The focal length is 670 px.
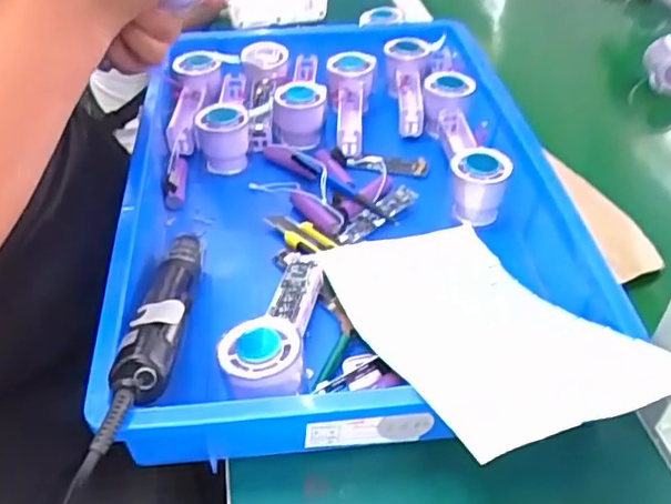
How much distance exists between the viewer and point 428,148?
773mm

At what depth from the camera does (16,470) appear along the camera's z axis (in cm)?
55.2

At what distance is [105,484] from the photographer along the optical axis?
45.1cm

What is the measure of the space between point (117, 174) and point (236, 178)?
0.529 ft

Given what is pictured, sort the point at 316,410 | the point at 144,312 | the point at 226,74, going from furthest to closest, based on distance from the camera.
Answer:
the point at 226,74, the point at 144,312, the point at 316,410

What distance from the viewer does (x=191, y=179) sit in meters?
0.717

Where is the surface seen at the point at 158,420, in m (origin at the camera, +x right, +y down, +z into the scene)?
(-0.106, 0.101, 0.399)

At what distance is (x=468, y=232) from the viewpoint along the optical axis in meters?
0.637

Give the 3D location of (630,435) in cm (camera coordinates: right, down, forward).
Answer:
(20.5, 12.7, 46.2)

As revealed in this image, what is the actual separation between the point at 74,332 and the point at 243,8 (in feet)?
1.973

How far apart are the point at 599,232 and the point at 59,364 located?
1.767 ft

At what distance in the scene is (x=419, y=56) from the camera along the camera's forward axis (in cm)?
80.8

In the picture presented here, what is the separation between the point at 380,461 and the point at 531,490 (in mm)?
102

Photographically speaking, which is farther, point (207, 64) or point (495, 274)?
point (207, 64)

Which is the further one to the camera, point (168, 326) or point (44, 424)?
point (44, 424)

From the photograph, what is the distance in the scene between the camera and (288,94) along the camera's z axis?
74.1cm

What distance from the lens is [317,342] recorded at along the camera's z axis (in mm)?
533

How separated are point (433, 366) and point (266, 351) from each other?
15.8 cm

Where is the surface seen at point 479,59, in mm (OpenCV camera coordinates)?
(161, -214, 742)

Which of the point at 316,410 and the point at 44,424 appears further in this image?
the point at 44,424

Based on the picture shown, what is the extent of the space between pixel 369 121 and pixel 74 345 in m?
0.413

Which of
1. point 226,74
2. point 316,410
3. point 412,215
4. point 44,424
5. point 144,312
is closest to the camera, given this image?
point 316,410

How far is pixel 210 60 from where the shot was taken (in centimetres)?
79.6
